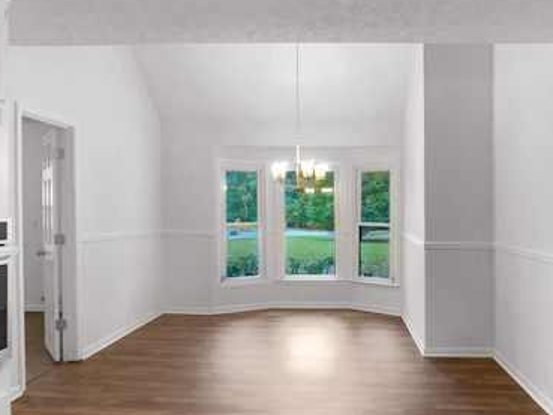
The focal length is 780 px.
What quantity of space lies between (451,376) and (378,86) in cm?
417

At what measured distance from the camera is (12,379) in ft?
17.0

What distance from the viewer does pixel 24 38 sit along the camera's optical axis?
14.8 ft

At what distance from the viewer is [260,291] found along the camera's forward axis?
33.8ft

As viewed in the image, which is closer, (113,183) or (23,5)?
(23,5)

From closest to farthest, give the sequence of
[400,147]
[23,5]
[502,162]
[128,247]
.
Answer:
1. [23,5]
2. [502,162]
3. [128,247]
4. [400,147]

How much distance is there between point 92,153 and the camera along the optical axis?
696 centimetres

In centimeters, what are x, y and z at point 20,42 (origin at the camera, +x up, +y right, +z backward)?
(99, -154, -462)

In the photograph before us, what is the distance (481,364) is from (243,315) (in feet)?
12.1

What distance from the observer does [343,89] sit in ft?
30.5

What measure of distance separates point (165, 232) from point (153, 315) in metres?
1.11

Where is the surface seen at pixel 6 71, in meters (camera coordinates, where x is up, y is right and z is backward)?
(0.65, -1.28, -3.63)

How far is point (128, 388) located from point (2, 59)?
280 centimetres

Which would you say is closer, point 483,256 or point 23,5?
point 23,5

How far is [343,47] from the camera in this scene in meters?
8.52

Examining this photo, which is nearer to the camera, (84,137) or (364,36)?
(364,36)

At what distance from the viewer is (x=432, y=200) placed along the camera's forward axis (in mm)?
6958

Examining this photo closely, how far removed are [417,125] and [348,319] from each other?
2722 millimetres

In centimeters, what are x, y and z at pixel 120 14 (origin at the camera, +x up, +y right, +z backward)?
(100, -81, -406)

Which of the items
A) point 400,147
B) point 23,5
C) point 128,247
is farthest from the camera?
point 400,147

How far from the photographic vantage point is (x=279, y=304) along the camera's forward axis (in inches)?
410

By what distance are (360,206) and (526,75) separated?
4.96 metres

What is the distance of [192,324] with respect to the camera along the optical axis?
28.7ft
